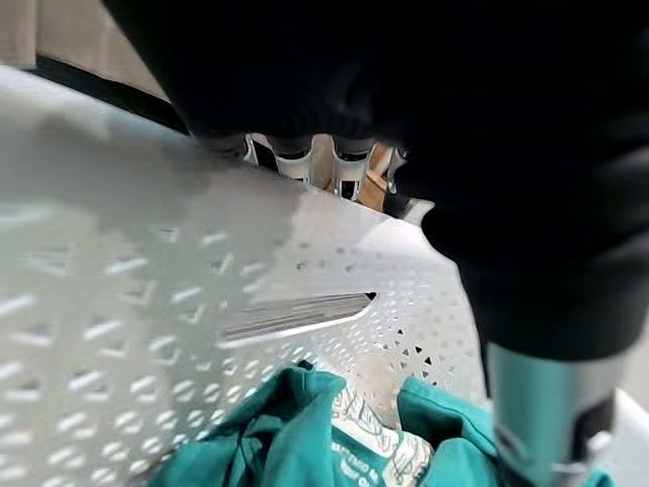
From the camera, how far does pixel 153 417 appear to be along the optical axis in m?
0.10

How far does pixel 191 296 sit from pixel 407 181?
0.06 m

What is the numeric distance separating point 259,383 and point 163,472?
0.05 m

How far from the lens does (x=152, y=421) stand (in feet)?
0.33

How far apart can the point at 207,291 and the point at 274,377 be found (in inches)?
3.22

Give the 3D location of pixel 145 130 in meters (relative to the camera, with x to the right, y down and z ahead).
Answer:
(-0.035, -0.025, 0.059)

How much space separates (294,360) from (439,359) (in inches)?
4.83

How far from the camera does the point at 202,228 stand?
78 mm

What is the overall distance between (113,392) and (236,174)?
65mm

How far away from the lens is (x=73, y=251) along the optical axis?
59 mm

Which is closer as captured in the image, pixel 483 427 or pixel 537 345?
pixel 537 345

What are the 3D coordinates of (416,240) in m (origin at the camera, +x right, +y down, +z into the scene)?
(0.047, -0.012, 0.172)

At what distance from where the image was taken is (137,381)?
86 mm

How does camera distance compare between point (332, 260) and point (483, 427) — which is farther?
point (483, 427)

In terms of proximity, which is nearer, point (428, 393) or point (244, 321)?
point (244, 321)

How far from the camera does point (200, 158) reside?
6.9 cm

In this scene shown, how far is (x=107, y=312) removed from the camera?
2.70 inches

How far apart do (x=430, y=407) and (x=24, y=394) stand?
0.19 meters

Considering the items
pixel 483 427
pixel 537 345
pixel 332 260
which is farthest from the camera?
pixel 483 427

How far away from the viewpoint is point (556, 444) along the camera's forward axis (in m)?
0.06

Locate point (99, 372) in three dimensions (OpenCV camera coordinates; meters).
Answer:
(-0.055, 0.026, 0.076)

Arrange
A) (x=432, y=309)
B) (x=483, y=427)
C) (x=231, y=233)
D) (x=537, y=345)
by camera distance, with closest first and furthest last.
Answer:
(x=537, y=345) → (x=231, y=233) → (x=483, y=427) → (x=432, y=309)

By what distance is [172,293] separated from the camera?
0.08 metres
